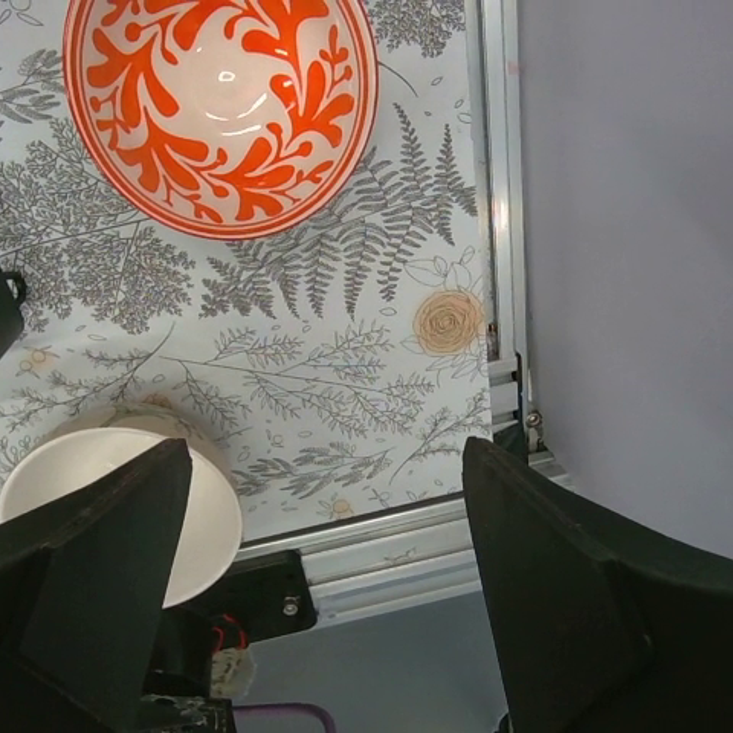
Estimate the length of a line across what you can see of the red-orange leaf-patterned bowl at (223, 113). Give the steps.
Real span ≈ 11.1 cm
Edges: (75, 119), (373, 119)
Span in the image = 373 - 75 = 298 px
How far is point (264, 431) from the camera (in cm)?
35.7
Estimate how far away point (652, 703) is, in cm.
6.5
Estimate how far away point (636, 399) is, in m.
0.293
